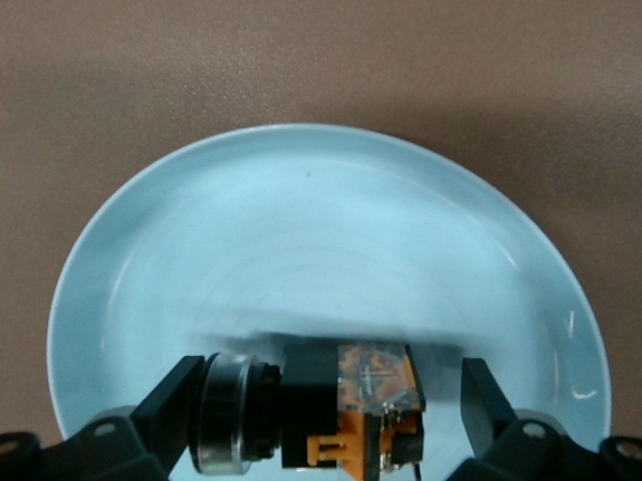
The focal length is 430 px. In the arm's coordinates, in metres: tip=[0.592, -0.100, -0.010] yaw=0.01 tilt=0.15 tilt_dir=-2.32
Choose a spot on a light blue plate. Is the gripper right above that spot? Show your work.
Light blue plate: pixel (264, 236)
Where the gripper would land: (333, 381)
Offset right in the image ~ -0.020 m
Offset up in the image ~ 0.059 m
Image right, in the arm's axes = (cos(yaw), sin(yaw)) = (cos(0.01), sin(0.01)) = (1.000, 0.010)
Image up, in the arm's axes = (-sin(yaw), cos(yaw)) = (-0.010, 1.000)
Move = offset right * image right + offset up * image up = -0.020 * (1.000, 0.010) + 0.059 * (-0.010, 1.000) = (-0.021, 0.059) m
Target = tip + move = (0.592, -0.100) + (-0.021, 0.059) = (0.571, -0.041) m
Length of the move = sqrt((-0.021)**2 + 0.059**2) = 0.063 m
Lined up (within 0.02 m)? 0.063 >= 0.02, so no
